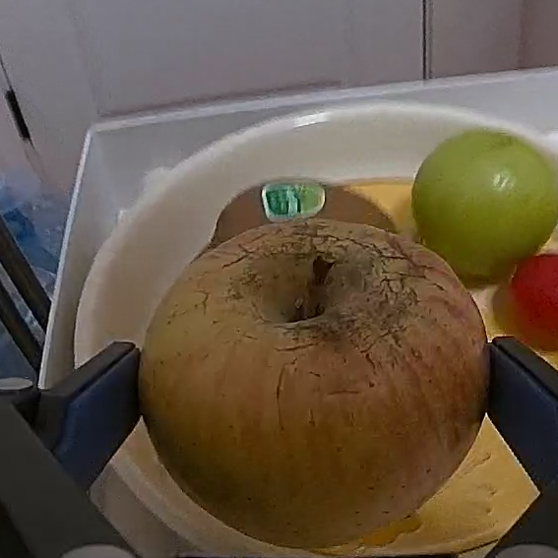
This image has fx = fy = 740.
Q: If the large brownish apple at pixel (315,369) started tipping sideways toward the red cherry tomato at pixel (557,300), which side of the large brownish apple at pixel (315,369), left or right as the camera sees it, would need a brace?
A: right
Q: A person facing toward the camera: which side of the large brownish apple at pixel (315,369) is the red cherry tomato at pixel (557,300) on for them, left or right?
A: left
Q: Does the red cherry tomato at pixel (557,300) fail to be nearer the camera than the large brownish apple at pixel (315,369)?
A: yes
